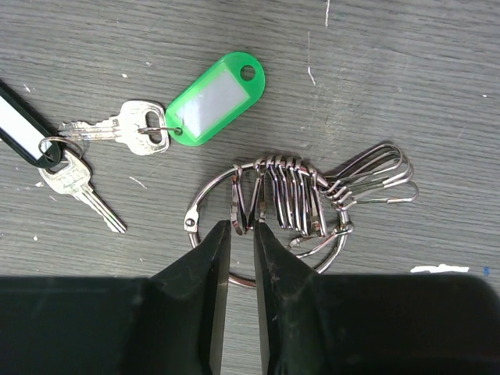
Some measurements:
Q: If I want a cropped picture showing the black-tagged key at pixel (21, 130) without the green tag at pixel (223, 93), should I cut from the left or right side?
A: right
Q: If you swept your gaze across the photo from one side edge to the other, which edge, right or left, should you start from to reach the black-tagged key at pixel (21, 130) as late as possible?
A: right
